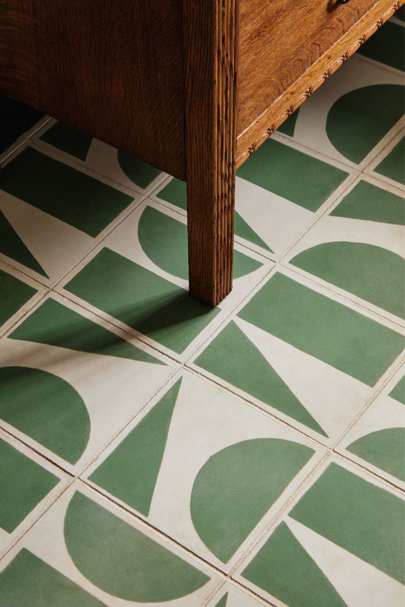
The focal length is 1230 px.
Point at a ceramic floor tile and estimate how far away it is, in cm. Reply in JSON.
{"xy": [205, 468], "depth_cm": 134.8}
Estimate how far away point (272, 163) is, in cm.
162.7
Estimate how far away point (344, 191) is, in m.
1.593
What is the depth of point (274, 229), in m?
1.554
